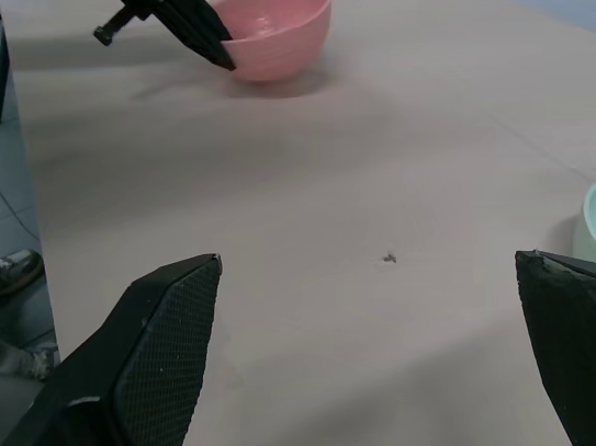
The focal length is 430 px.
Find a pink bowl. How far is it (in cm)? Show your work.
Pixel: (277, 50)
Edges: (224, 44), (329, 13)
Size in pixels = sqrt((329 - 224)**2 + (44 - 13)**2) = 109 px
Physical size ~ 9.6 cm
Distance = focal length * physical size / size in pixels = 430 * 9.6 / 109 = 37.9 cm
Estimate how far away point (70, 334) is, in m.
0.209
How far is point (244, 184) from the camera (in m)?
0.302
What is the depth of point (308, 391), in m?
0.196
